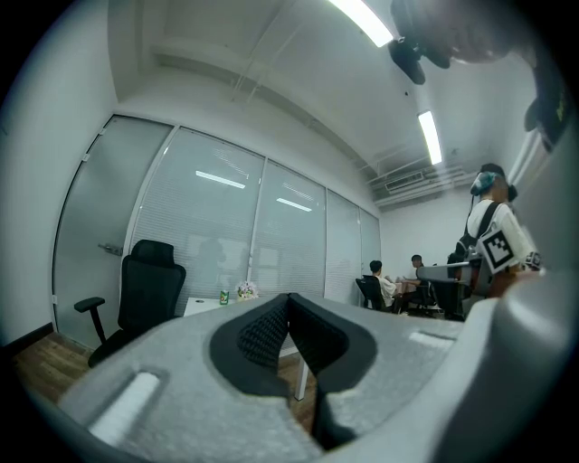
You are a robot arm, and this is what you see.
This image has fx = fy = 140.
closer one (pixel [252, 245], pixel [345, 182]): pixel [252, 245]
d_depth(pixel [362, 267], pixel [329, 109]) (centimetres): 73
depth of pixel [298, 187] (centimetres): 183
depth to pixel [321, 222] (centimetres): 198
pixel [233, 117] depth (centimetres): 140
